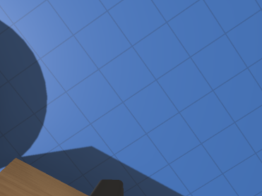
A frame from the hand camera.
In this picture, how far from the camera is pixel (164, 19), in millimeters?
165mm.
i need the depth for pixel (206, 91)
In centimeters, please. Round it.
17cm.
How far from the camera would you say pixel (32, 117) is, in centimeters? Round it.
19cm.
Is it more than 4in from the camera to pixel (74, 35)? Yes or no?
Yes.
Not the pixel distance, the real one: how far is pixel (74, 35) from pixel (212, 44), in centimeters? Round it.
8cm.
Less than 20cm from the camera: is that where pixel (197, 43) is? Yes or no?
Yes.
